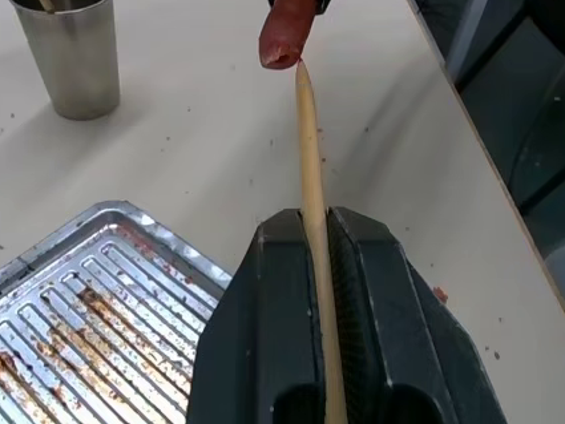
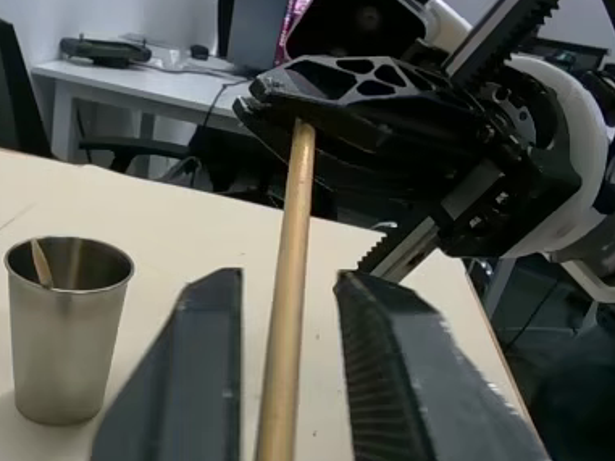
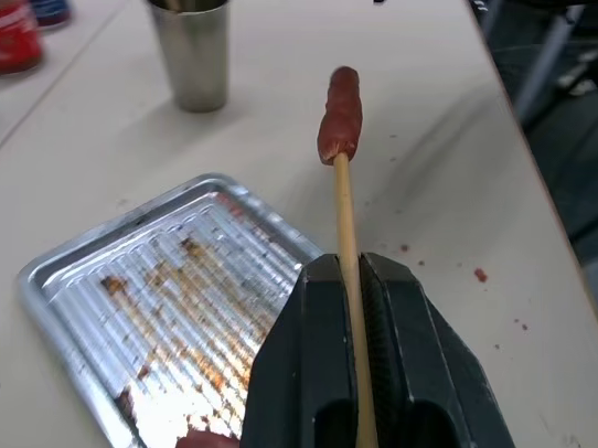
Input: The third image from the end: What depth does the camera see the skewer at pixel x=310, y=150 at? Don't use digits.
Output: Four inches
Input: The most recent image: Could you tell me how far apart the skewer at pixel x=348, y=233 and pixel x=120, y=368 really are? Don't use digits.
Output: Six inches
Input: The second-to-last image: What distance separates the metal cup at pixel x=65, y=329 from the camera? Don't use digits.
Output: Twelve inches
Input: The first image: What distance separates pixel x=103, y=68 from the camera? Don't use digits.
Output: Thirteen inches
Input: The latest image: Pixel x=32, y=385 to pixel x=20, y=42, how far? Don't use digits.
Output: Thirteen inches
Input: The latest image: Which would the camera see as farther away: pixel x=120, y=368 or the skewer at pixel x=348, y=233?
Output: Pixel x=120, y=368
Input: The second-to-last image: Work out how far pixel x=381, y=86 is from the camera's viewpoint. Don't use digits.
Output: Six inches
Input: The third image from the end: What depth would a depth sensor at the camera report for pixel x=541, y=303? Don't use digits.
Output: Eleven inches
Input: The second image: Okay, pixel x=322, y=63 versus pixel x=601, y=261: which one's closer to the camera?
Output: Pixel x=322, y=63
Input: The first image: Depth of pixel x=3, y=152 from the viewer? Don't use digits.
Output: Thirteen inches
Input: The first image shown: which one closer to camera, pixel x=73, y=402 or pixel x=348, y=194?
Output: Pixel x=73, y=402
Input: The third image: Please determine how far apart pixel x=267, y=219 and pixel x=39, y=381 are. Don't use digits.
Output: Six inches
